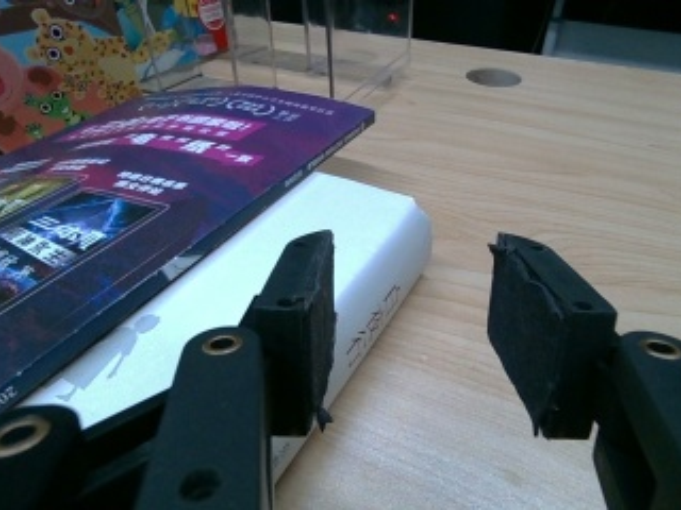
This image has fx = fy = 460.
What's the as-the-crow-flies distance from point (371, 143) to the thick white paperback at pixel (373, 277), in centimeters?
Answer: 17.4
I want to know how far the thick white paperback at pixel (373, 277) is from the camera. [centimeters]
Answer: 16.3
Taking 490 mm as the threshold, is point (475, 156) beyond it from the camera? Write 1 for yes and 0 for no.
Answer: 0
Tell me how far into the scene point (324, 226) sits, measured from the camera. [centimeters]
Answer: 17.8
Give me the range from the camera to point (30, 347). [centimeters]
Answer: 12.9
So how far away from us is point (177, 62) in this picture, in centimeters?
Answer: 43.2
